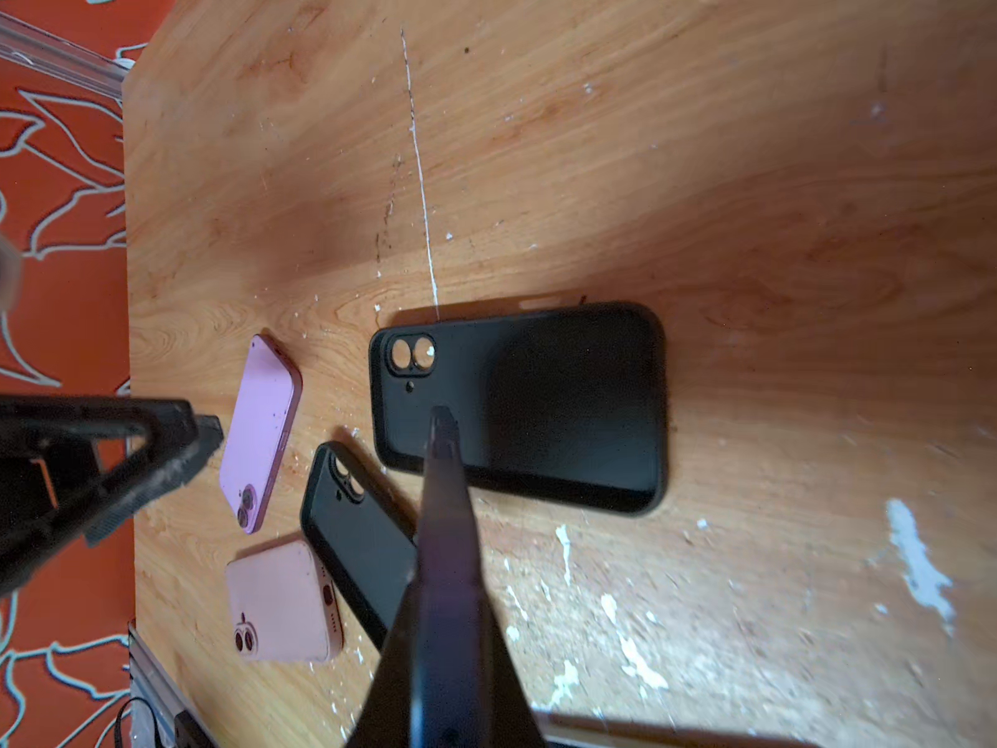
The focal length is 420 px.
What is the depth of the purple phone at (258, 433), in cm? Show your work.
True span ≈ 14.2 cm
Endpoints: (237, 521), (279, 352)
Span in the image = sqrt((279 - 237)^2 + (521 - 352)^2) = 174 px
Distance from the camera = focal length * true span / span in the image = 420 * 14.2 / 174 = 34.3 cm
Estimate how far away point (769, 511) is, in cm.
13.3
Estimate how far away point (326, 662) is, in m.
0.289
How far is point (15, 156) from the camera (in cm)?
52.9
